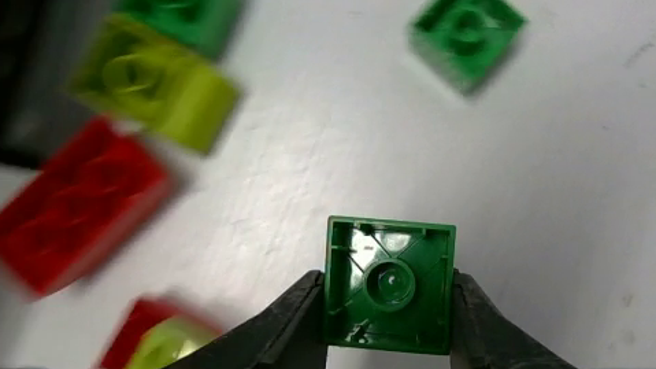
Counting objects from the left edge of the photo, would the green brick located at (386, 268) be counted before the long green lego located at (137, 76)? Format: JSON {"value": "no"}
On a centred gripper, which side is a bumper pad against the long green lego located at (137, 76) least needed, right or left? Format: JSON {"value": "right"}
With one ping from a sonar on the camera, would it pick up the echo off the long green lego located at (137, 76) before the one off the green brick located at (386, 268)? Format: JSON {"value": "no"}
